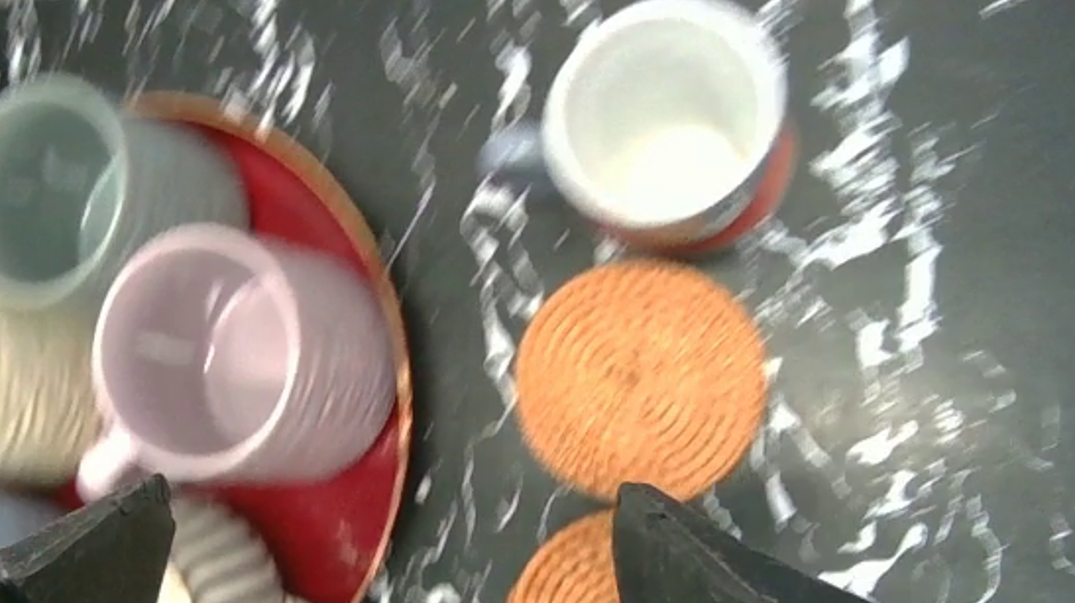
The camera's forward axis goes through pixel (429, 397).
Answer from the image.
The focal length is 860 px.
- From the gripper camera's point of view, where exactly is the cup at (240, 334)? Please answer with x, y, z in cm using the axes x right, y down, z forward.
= (-8.1, -2.7, 36.6)
